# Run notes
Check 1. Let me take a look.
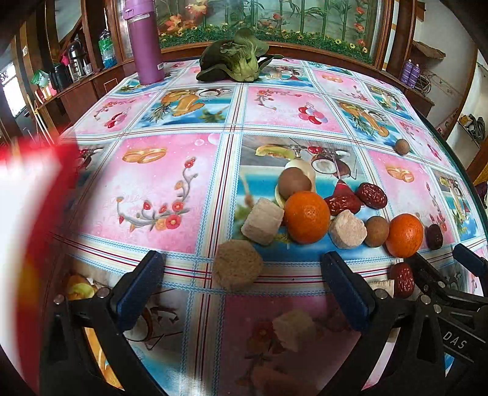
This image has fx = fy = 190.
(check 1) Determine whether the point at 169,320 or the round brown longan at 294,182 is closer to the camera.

point at 169,320

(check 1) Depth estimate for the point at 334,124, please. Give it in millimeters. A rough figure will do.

209

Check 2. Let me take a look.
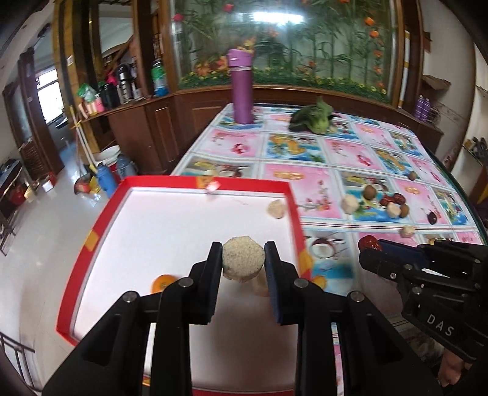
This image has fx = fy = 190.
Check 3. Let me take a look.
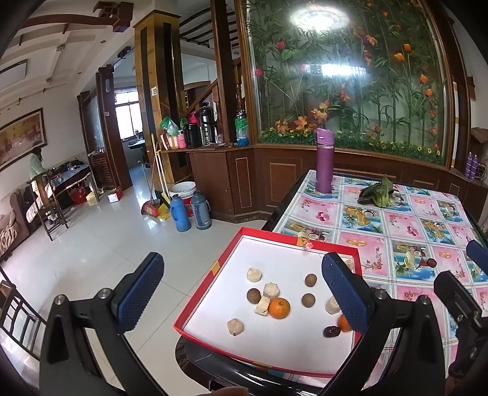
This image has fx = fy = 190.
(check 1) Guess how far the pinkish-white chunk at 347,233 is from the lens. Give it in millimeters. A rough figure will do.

110

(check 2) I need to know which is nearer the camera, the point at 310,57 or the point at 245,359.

point at 245,359

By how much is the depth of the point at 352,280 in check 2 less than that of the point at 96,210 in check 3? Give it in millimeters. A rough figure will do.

2239

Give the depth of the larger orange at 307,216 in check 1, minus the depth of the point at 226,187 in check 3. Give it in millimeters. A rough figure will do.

-1587

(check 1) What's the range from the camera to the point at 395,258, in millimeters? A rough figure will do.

108

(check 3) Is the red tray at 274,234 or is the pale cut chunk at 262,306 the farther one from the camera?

red tray

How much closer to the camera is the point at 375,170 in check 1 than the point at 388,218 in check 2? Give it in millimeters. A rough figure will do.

76

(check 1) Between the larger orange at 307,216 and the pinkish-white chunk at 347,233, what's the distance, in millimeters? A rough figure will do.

38

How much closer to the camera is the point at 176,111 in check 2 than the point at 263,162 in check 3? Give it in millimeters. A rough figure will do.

281

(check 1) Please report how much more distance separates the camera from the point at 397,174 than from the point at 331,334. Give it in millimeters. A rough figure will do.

79

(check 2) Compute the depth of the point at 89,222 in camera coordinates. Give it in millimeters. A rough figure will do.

1239

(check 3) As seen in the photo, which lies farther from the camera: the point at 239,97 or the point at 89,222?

point at 89,222

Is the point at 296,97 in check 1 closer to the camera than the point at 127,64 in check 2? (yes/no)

Yes.

